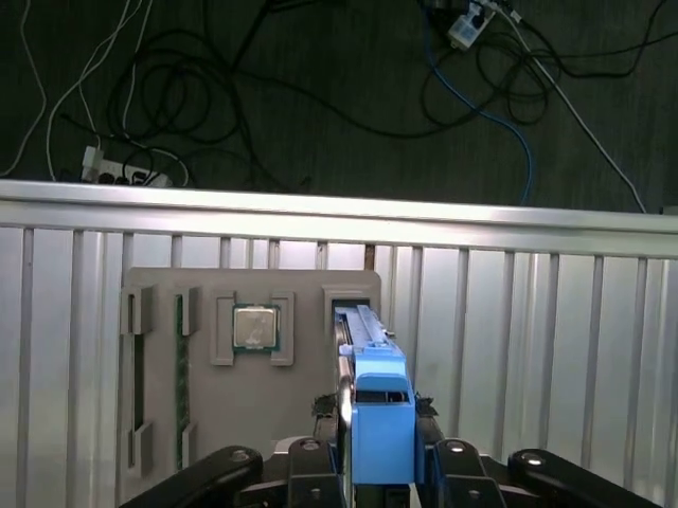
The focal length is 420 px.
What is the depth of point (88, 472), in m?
0.34
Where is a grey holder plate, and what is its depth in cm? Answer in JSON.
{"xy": [287, 423], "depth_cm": 34.4}
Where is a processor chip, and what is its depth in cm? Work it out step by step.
Pixel: (254, 327)
Edge pixels: (232, 327), (279, 327)
Size in the image = 279 - 232 = 47 px
Real size ≈ 3.7 cm
Distance = focal length × real size / size in the image = 420 × 3.7 / 47 = 33.1 cm
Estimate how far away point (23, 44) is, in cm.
115.8
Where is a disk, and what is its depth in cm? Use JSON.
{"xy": [380, 423], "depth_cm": 13.1}
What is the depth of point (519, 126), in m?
1.19
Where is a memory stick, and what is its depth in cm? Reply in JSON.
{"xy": [180, 365], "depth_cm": 32.2}
